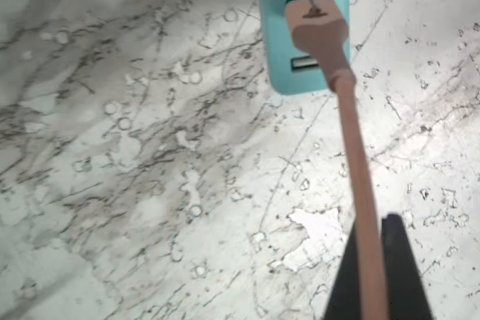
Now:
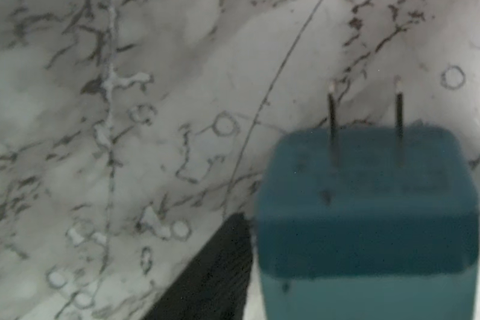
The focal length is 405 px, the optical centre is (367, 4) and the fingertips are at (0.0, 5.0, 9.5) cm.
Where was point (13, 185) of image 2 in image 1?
[96, 43]
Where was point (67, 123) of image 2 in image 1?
[138, 7]
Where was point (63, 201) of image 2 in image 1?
[126, 56]
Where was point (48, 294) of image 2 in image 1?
[102, 119]
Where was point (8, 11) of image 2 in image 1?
out of view
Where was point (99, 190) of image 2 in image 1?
[150, 50]
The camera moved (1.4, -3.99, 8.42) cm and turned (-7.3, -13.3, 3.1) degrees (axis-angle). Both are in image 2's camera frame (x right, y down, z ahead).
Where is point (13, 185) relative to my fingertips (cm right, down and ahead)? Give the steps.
Match in image 1: (96, 43)
Lens distortion: small
With the camera's turn undone = (96, 43) rotated by (7.3, 13.3, -3.1) degrees = (218, 0)
Shift in x = 218 - 13 = 205 px
Pixels from centre = 218 - 367 = -149 px
Depth = (focal length · move right - pixels from centre · move ahead) / shift = (405 · 1.4 - (-149) · 8.42) / 205 = (567 - (-1254.58)) / 205 = 1821.58 / 205 = 8.9 cm
Right of the camera ≈ -7.8 cm
Down from the camera ≈ 3.7 cm
Offset = (right, down, depth) - fingertips = (-7.8, 3.7, 8.9) - (0.0, 5.0, 9.5) = (-7.8, -1.3, -0.6) cm
Is that point where the fingertips would close? no
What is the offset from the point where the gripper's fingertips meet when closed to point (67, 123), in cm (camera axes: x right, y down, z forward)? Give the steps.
Match in image 1: (138, 7)
Lens distortion: small
With the camera's turn undone = (138, 7) rotated by (7.3, 13.3, -3.1) degrees = (248, -34)
Shift in x = 248 - 67 = 181 px
Pixels from centre = 248 - 367 = -119 px
Depth = (focal length · move right - pixels from centre · move ahead) / shift = (405 · 1.4 - (-119) · 8.42) / 181 = (567 - (-1001.98)) / 181 = 1568.98 / 181 = 8.7 cm
Right of the camera ≈ -6.5 cm
Down from the camera ≈ 2.4 cm
Offset = (right, down, depth) - fingertips = (-6.5, 2.4, 8.7) - (0.0, 5.0, 9.5) = (-6.5, -2.6, -0.8) cm
Is that point where the fingertips would close? no
